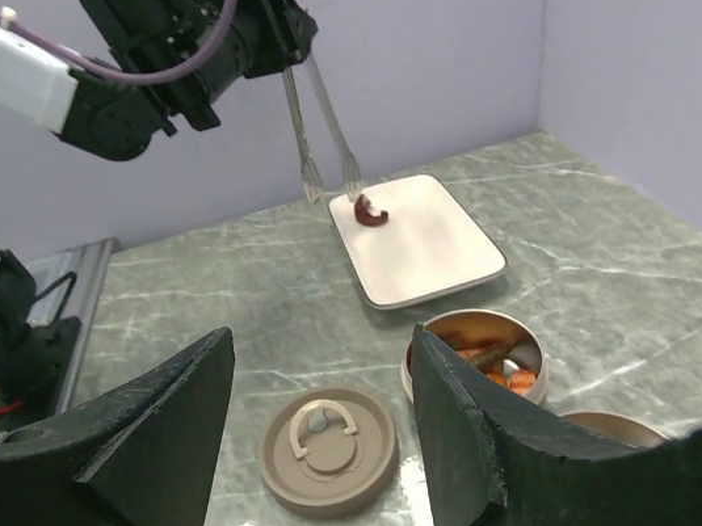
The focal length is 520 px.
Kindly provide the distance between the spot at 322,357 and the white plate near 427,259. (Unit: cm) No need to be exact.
17

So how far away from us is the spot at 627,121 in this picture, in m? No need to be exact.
0.65

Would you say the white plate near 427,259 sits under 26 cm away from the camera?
nope

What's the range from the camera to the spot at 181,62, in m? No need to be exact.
0.40

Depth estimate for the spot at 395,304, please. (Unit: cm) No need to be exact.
52

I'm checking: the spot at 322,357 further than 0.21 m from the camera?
yep

